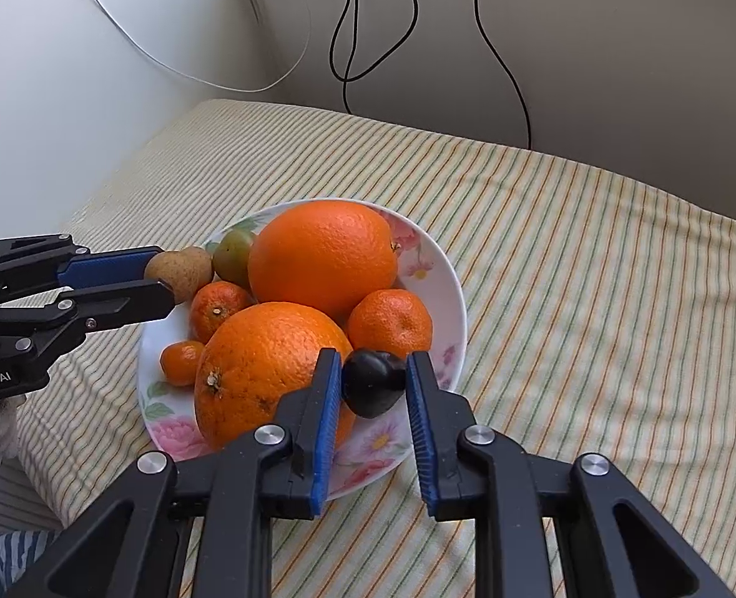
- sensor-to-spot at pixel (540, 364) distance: 18 cm.
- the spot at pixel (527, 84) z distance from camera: 35 cm.
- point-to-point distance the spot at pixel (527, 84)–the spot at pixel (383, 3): 19 cm.
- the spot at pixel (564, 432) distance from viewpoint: 16 cm.
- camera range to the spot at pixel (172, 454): 15 cm.
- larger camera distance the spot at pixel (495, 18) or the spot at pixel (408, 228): The spot at pixel (495, 18).
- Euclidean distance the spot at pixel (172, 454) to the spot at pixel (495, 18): 45 cm.
